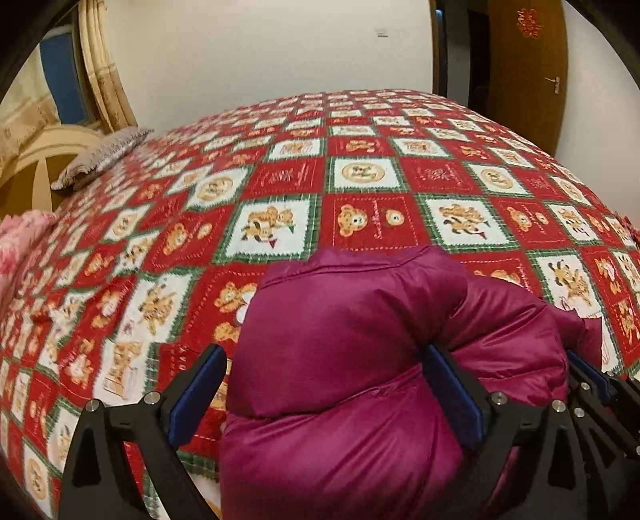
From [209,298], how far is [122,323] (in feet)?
0.324

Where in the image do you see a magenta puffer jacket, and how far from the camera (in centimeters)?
(360, 359), 9.8 centimeters

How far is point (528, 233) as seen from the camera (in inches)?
7.05

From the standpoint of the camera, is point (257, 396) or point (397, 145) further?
point (397, 145)

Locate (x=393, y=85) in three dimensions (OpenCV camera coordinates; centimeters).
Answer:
(56.1, -150.8, 147.1)

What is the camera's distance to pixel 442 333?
108 mm

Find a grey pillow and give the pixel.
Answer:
[101,156]

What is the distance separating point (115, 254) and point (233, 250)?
20.5 cm

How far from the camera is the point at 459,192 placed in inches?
9.03

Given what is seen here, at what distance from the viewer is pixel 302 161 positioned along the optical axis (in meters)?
0.299

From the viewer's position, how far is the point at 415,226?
197 millimetres

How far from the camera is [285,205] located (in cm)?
23.6

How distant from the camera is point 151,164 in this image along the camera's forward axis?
19.30 inches

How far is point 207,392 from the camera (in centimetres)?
8.6

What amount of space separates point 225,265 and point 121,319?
0.117 m

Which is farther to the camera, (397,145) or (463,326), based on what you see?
(397,145)

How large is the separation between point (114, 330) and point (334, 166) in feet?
0.981

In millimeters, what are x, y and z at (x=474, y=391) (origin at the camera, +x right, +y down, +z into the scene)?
(54, 41, 68)

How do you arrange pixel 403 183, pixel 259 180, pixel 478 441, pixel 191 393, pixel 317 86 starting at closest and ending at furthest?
pixel 478 441, pixel 191 393, pixel 403 183, pixel 259 180, pixel 317 86
